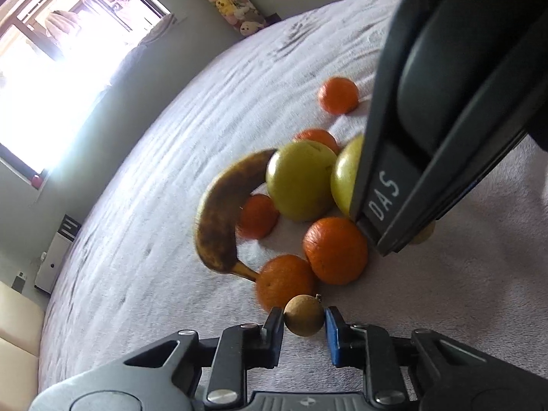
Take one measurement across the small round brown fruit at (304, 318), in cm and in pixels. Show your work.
Real size ≈ 2.2 cm
Edges: (304, 294), (304, 336)
Size in the image = 336 - 294 = 42 px
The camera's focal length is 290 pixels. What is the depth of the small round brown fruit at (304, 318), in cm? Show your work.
Depth = focal length · real size / size in the image = 290 · 2.2 / 42 = 15.2 cm
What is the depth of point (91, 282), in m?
0.612
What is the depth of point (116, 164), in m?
1.755
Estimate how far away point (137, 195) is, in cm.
66.7
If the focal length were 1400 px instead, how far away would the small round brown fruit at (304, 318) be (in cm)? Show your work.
Depth = focal length · real size / size in the image = 1400 · 2.2 / 42 = 73.3 cm
